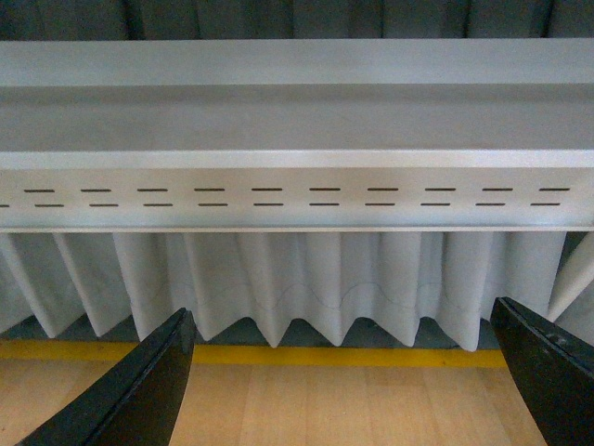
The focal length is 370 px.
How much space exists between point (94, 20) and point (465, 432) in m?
0.91

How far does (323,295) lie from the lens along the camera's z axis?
0.72 meters

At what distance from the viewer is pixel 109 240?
71.7 cm

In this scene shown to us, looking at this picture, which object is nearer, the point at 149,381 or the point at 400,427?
the point at 149,381

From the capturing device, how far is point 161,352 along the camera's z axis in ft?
0.27

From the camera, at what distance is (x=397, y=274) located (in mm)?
730

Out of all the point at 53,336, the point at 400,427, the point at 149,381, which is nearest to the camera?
the point at 149,381

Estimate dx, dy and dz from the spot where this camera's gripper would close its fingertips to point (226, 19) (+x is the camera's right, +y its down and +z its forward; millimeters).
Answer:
(-111, -329, 439)

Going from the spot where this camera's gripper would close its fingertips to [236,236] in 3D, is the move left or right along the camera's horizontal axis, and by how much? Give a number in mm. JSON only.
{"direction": "left", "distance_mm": 127}

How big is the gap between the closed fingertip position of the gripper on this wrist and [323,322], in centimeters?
65.8

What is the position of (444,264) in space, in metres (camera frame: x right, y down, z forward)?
(0.291, 0.073, 0.732)

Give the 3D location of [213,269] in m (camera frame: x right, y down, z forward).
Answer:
(-0.168, 0.085, 0.739)

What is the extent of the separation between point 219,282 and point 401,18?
561 millimetres

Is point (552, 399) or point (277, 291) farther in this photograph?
point (277, 291)

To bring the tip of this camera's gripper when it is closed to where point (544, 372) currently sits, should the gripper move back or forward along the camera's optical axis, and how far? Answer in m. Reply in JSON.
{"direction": "back", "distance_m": 0.022}

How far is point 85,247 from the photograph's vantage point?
0.72 m

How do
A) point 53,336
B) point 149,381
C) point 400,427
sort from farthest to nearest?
1. point 53,336
2. point 400,427
3. point 149,381

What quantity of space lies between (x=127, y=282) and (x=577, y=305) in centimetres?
85.7

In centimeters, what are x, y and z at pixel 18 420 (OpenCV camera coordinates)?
(-51.3, 35.5, 67.5)

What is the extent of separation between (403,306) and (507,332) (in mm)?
653

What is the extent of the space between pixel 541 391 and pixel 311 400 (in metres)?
0.69

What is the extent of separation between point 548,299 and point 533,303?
0.132 ft

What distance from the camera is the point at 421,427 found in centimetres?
66.6

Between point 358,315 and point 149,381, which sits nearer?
point 149,381

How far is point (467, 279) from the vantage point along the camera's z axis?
0.71 m

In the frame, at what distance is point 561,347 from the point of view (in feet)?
0.25

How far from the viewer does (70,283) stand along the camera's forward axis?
77.0 cm
